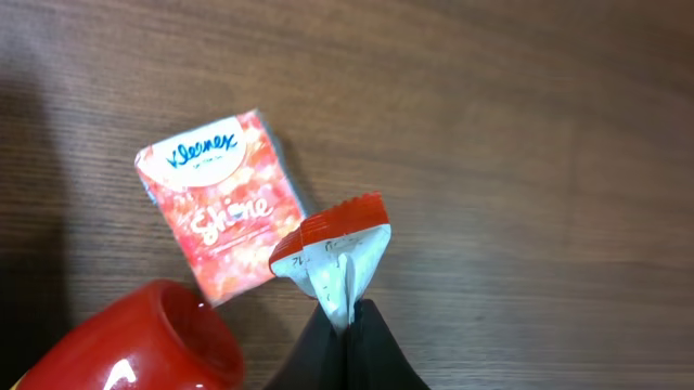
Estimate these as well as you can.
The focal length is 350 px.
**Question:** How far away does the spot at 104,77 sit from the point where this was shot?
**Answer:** Roughly 164 mm from the viewpoint.

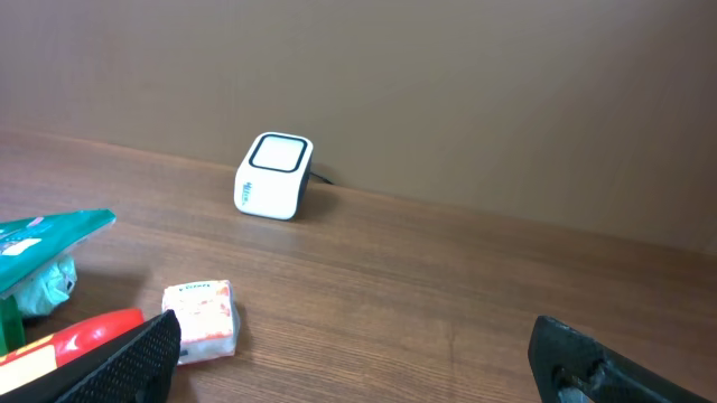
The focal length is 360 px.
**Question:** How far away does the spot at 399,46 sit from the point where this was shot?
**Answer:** Roughly 542 mm from the viewpoint.

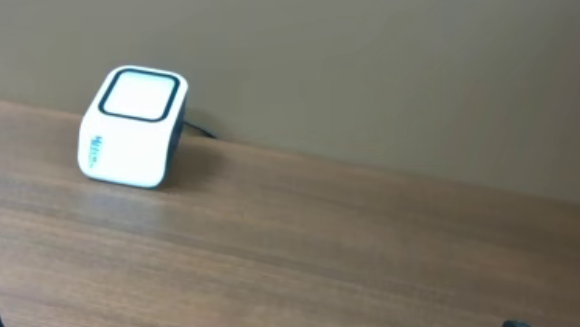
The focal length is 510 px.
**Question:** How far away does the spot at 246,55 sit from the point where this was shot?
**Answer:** Roughly 599 mm from the viewpoint.

